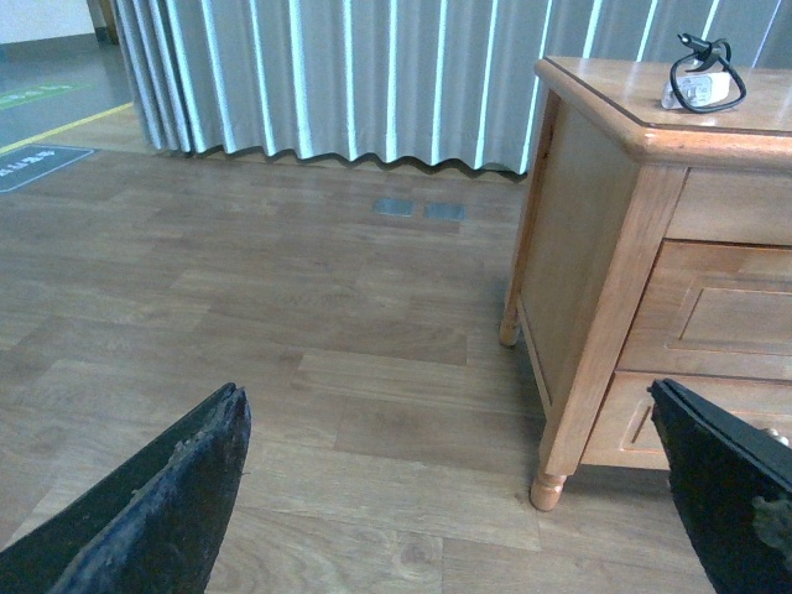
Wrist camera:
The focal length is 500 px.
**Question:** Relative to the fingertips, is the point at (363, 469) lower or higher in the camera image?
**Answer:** Lower

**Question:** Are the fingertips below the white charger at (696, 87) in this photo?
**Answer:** Yes

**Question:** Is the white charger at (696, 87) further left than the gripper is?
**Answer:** No

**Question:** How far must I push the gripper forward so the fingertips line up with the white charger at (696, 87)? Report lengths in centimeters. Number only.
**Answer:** 36.4

